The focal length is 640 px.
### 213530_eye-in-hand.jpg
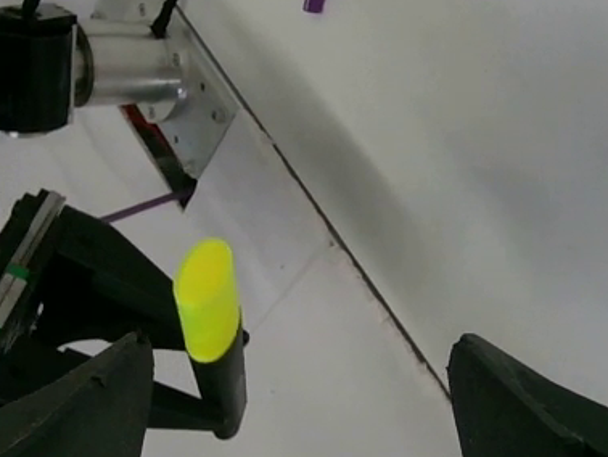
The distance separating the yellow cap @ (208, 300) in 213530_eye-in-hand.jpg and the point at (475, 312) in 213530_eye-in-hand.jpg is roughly 23.3 cm.
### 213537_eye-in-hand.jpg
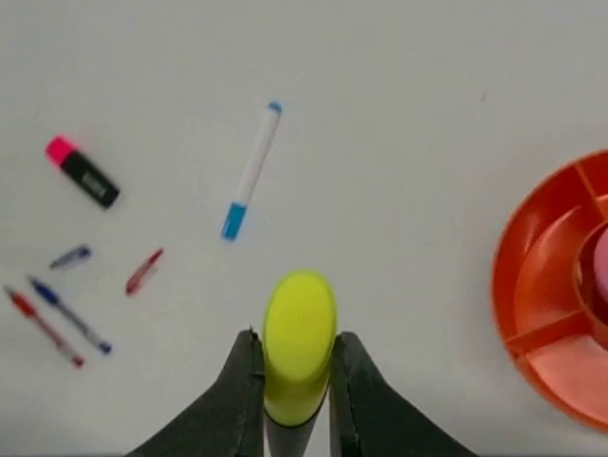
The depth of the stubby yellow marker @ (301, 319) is 12.7 cm.
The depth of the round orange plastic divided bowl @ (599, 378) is 35.5 cm.
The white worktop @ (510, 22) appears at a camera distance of 47.8 cm.
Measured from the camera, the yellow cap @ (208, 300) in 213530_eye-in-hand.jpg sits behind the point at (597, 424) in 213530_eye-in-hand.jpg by 9.5 cm.
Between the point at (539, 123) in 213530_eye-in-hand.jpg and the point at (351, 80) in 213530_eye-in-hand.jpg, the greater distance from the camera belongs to the point at (351, 80) in 213530_eye-in-hand.jpg.
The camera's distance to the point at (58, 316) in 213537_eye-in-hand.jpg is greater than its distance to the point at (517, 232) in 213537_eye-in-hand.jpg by 24.5 cm.
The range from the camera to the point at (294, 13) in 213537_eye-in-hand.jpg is 56.9 cm.
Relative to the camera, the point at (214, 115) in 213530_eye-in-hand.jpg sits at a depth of 50.1 cm.
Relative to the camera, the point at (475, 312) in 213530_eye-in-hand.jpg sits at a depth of 37.5 cm.
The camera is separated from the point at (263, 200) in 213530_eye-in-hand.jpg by 48.5 cm.
